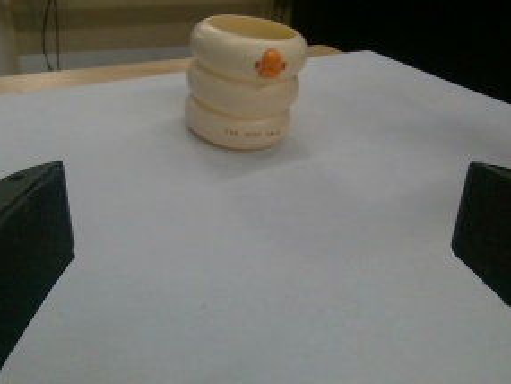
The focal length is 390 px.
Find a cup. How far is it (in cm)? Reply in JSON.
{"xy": [248, 49], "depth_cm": 30.2}
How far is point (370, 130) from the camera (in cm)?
43.2
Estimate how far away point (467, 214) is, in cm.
8.8
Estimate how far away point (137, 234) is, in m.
0.25
